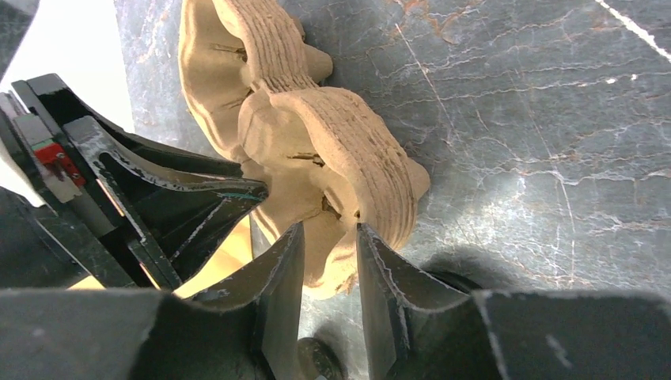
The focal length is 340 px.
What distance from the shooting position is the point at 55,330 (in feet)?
0.10

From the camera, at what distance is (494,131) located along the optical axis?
7.14 inches

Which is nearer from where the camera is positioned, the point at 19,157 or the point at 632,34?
the point at 19,157

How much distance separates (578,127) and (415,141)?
0.09 meters

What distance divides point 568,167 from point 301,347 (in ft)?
0.90

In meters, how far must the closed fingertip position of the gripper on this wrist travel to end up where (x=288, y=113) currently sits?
0.08

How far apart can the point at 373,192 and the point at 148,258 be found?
0.11 meters

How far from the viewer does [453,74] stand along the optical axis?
190 mm

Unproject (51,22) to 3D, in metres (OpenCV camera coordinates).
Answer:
(-0.503, -0.300, 0.604)

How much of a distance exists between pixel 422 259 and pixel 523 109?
113 millimetres

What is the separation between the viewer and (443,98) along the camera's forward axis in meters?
0.20

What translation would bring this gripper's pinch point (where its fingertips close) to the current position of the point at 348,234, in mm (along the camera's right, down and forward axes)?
(9, 5, 19)

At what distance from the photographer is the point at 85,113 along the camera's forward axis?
155mm

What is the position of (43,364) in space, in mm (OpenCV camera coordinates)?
(-26, 15, 30)

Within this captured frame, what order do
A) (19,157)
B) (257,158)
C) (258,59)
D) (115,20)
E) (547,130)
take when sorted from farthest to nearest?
1. (115,20)
2. (257,158)
3. (258,59)
4. (547,130)
5. (19,157)

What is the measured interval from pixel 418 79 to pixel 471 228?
9.5cm

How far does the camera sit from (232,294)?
73 millimetres

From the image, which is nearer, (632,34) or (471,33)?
(632,34)

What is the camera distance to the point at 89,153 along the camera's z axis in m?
0.12

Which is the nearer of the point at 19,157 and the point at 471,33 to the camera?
the point at 19,157

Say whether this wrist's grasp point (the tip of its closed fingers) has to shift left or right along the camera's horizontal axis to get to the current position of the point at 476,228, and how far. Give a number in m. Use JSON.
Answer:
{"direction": "right", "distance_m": 0.085}

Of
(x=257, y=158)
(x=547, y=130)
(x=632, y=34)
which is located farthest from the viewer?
(x=257, y=158)

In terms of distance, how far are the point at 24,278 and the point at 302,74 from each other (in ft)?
0.54

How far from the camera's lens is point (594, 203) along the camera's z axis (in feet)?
0.51

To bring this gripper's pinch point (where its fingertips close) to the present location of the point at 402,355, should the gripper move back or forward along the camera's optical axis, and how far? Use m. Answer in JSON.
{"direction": "back", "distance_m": 0.093}

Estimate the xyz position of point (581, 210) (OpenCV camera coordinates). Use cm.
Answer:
(11.7, 0.9, 16.0)

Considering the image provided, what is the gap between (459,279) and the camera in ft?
0.69
